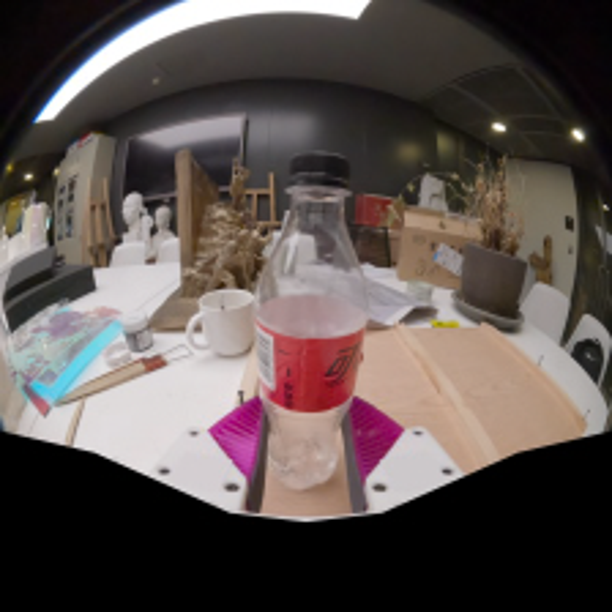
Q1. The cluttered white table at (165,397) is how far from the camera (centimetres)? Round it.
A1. roughly 26 centimetres

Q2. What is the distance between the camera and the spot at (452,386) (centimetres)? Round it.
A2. roughly 28 centimetres

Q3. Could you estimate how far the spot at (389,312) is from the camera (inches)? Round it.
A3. roughly 21 inches

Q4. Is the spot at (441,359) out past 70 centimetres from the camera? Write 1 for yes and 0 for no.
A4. 0

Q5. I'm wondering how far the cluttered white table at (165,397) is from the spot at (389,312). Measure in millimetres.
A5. roughly 475 millimetres

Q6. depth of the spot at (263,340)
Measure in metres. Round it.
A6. roughly 0.10 metres

